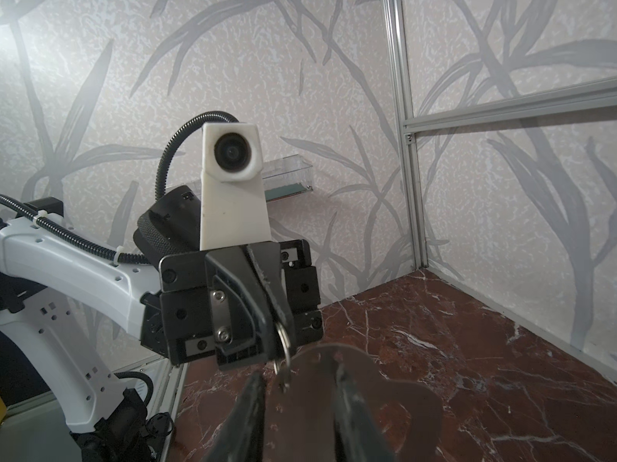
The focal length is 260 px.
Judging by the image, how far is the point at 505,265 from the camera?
1.905 feet

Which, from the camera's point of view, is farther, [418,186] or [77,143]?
[418,186]

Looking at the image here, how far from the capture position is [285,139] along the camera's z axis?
67.4 centimetres

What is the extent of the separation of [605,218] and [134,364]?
3.405 ft

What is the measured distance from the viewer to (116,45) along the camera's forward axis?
0.54m

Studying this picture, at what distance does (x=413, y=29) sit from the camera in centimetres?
62.7

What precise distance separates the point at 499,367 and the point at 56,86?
100.6 cm

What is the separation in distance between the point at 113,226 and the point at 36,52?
0.36 metres

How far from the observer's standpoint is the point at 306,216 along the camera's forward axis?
738 mm

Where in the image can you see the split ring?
(284, 342)

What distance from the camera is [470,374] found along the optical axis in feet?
1.52

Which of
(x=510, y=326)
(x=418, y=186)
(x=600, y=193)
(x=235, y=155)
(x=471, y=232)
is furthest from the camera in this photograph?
(x=418, y=186)

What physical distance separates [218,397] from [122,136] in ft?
1.92

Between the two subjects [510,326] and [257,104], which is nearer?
[510,326]

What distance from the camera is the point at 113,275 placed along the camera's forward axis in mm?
258

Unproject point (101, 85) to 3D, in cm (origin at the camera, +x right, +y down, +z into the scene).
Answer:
(-45.1, -29.7, 54.7)

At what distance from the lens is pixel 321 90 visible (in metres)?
0.67

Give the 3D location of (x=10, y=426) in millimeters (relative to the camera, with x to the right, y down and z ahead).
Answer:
(-727, 446, 591)
